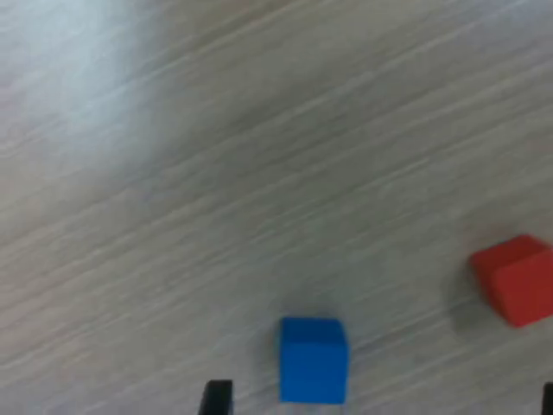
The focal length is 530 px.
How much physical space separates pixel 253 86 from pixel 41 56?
84mm

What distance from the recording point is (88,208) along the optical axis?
0.220 metres

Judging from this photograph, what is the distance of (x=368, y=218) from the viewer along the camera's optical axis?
220 mm

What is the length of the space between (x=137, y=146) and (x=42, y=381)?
0.112m

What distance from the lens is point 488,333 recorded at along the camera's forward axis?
0.228 m

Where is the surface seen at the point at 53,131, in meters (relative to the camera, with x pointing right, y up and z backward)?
(-0.090, 0.031, -0.215)

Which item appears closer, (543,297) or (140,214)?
(543,297)

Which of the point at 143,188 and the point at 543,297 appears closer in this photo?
the point at 543,297

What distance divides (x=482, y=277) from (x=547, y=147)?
59 mm

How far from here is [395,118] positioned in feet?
0.701

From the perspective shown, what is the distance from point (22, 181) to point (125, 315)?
7.0cm

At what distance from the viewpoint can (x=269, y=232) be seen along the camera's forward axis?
221 mm

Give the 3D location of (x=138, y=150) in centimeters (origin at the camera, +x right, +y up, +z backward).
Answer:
(-5.6, 2.4, -21.6)

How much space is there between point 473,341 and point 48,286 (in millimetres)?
183

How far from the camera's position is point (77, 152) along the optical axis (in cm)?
21.6

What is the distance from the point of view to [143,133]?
21.5 centimetres

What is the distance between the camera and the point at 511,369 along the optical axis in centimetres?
23.1

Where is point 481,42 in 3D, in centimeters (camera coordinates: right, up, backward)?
(8.1, 6.5, -20.9)

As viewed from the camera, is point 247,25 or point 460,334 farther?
point 460,334

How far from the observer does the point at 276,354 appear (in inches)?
9.07
